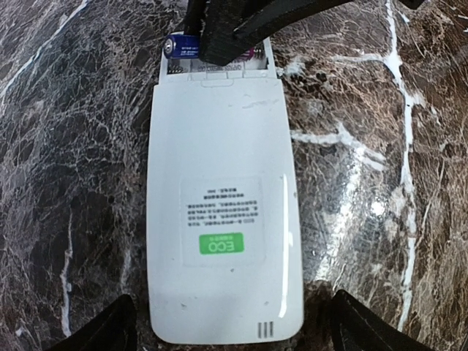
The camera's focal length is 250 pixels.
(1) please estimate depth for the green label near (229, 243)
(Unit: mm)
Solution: Around 82 millimetres
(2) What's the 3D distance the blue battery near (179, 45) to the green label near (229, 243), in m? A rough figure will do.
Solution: Around 0.07 metres
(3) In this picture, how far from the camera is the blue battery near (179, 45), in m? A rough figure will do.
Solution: Around 0.09 metres
